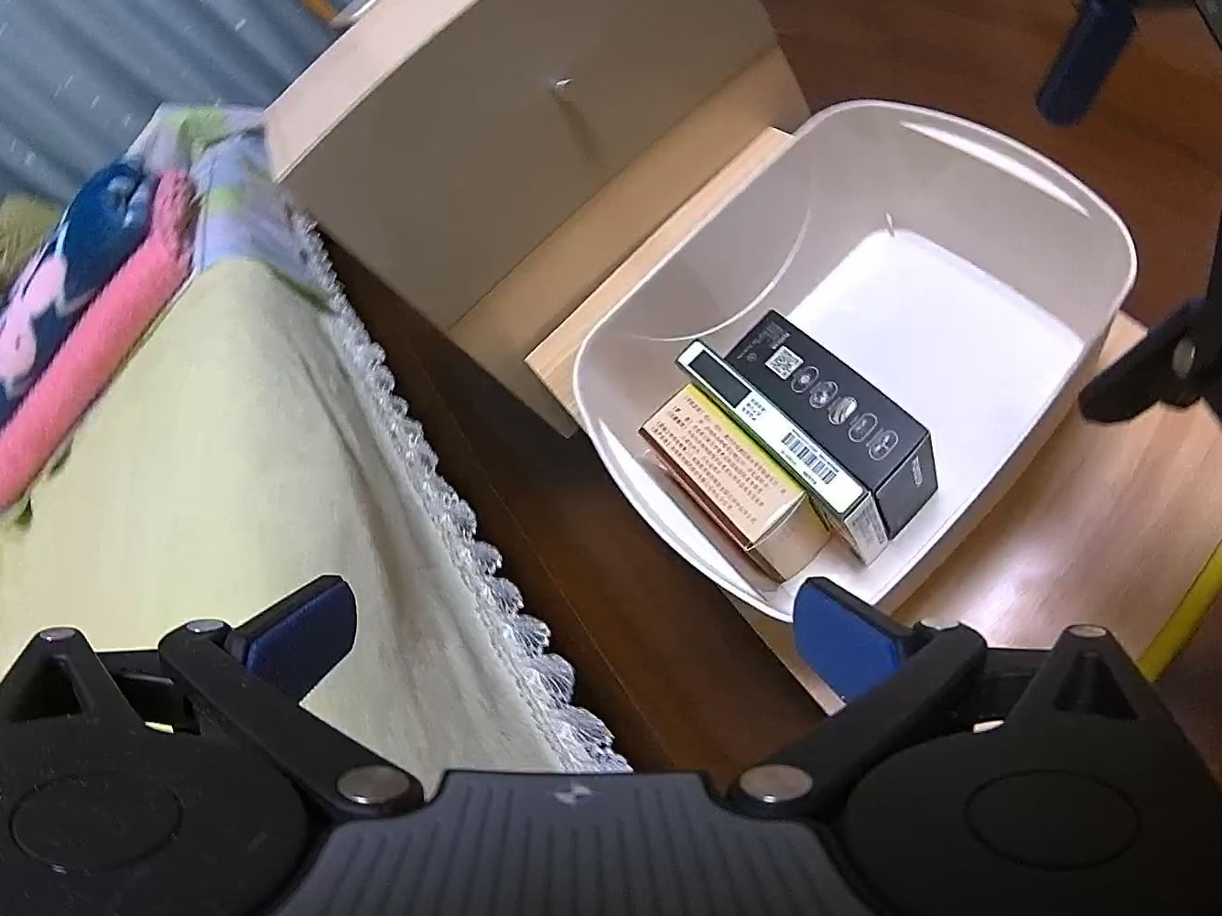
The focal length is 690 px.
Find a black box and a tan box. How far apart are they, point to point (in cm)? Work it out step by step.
Black box: at (821, 394), depth ≈ 34.6 cm
Tan box: at (760, 506), depth ≈ 34.1 cm
Difference across the image ≈ 6.7 cm
Depth difference = 34.6 - 34.1 = 0.5 cm
Distance = √(difference across the image² + depth difference²) = √(6.7² + 0.5²) = 6.7 cm
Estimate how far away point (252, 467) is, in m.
0.422
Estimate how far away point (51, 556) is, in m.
0.553
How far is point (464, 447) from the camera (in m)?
0.918
